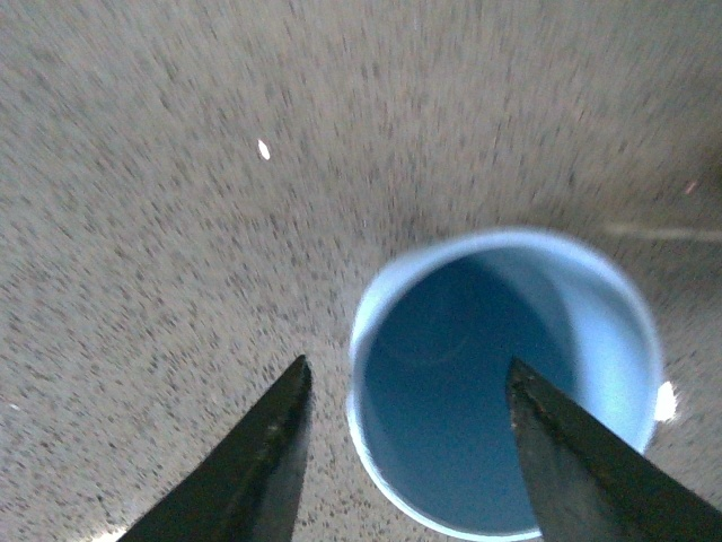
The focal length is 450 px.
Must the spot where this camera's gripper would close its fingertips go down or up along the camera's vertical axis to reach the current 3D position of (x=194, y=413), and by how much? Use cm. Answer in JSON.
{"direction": "down", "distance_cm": 4.1}

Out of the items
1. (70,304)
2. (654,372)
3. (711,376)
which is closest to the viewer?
(654,372)

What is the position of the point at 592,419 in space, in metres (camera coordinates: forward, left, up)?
(0.078, -0.041, -0.025)

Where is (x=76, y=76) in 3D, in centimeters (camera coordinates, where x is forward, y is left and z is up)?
(19.3, 12.3, 8.7)

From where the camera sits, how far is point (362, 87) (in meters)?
0.203

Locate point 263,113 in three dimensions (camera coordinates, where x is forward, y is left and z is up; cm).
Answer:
(20.0, 4.3, 7.3)

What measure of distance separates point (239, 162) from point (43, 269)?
0.098 meters

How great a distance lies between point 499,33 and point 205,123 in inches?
5.52

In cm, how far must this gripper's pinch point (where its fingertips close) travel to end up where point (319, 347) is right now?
11.0

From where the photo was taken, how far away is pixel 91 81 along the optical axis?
194 mm

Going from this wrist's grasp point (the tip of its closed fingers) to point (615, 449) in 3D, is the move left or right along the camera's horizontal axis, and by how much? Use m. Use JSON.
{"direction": "right", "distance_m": 0.032}

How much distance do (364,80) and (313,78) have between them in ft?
0.077

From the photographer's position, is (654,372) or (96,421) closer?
(654,372)

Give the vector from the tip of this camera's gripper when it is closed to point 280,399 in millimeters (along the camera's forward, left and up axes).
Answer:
(-19, 24, -1)

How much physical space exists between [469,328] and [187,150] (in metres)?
0.147

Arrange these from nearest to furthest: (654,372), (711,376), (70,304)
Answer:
(654,372)
(70,304)
(711,376)

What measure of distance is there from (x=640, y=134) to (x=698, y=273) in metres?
0.074

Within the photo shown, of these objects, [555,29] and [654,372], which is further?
[555,29]

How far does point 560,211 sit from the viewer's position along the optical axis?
214 mm

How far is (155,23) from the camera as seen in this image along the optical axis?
0.195 metres

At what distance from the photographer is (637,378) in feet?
0.355

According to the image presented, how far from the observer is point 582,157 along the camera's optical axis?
0.700ft

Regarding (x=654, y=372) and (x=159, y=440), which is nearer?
(x=654, y=372)

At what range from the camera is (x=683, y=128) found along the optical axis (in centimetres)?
21.6

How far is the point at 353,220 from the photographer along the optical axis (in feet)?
0.674

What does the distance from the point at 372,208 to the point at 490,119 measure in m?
0.069

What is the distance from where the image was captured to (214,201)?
0.200 metres
